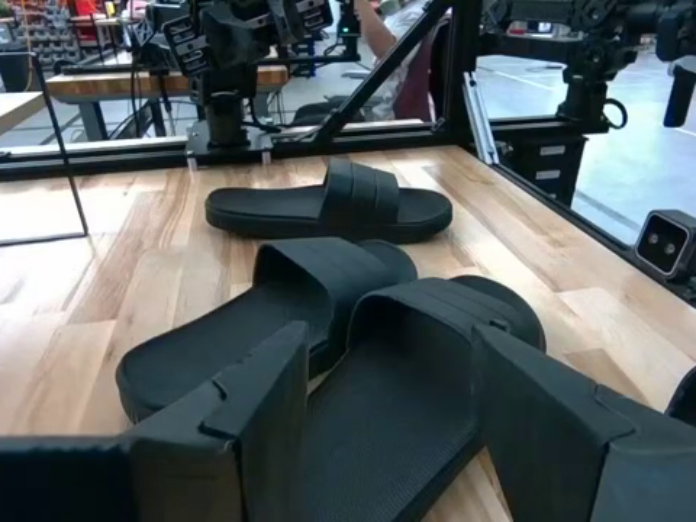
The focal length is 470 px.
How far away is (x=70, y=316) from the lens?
15.37 inches

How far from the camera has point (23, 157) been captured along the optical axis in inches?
28.51

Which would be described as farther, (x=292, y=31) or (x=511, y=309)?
(x=292, y=31)

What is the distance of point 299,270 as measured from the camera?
381 mm

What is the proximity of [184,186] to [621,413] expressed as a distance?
2.152 feet

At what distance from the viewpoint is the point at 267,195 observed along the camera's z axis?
53.4 centimetres

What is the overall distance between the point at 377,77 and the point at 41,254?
0.511m

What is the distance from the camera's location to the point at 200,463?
0.164 ft

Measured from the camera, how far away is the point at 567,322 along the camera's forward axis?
0.366 metres

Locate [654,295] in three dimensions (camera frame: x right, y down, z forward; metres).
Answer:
(0.263, 0.029, 0.396)

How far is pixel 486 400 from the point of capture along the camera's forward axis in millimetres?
92

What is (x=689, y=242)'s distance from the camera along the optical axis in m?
0.378

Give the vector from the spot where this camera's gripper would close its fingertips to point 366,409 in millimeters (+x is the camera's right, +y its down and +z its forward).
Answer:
(-2, 61, 147)

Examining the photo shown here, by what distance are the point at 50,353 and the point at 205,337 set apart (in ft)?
0.427

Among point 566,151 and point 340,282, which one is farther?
point 566,151

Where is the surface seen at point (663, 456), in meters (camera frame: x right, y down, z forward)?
(0.033, 0.020, 0.048)

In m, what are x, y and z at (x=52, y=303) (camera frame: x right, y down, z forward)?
(-0.255, 0.037, 0.406)

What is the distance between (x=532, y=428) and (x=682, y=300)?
15.76 inches

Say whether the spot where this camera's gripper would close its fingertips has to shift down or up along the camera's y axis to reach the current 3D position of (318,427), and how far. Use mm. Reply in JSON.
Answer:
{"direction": "down", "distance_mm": 67}

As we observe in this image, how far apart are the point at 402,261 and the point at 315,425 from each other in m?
0.169

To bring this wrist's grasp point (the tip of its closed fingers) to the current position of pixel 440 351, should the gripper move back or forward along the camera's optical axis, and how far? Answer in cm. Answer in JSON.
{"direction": "forward", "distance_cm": 17.7}

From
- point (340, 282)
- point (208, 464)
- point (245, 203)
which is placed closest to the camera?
point (208, 464)

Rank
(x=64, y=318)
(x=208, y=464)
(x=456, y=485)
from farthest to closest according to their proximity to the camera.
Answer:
(x=64, y=318) → (x=456, y=485) → (x=208, y=464)

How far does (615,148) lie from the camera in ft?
12.826

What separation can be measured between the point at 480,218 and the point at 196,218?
332 mm

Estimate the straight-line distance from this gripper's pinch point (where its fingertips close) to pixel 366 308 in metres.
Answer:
0.203

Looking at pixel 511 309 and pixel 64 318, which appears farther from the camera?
pixel 64 318
